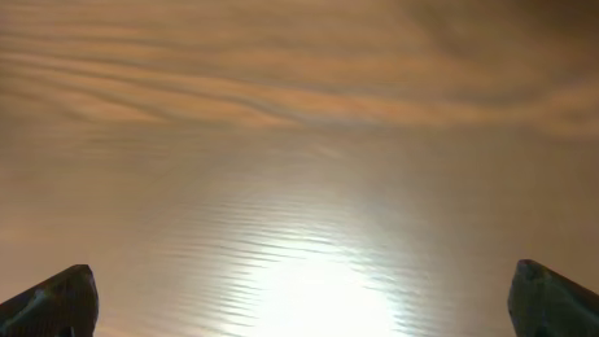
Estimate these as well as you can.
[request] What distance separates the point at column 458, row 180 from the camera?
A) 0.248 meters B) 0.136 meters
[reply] A
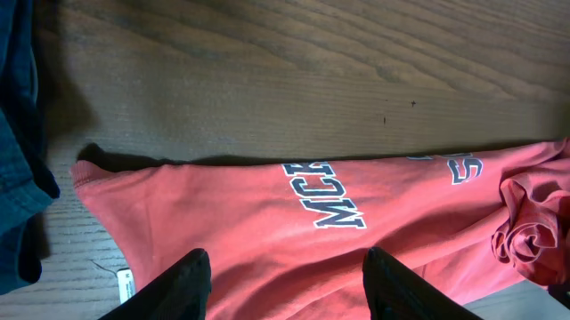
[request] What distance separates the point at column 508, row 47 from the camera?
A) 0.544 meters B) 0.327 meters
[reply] B
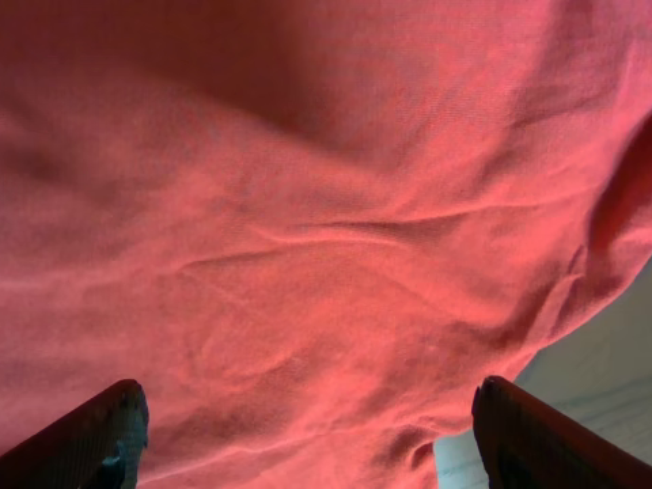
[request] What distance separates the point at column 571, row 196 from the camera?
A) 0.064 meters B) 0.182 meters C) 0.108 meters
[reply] B
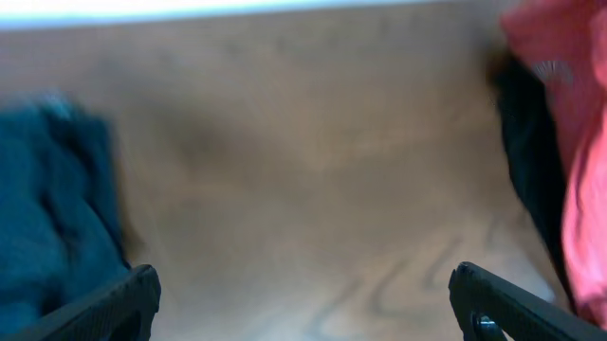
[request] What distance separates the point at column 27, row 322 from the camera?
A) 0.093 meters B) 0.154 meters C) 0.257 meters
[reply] C
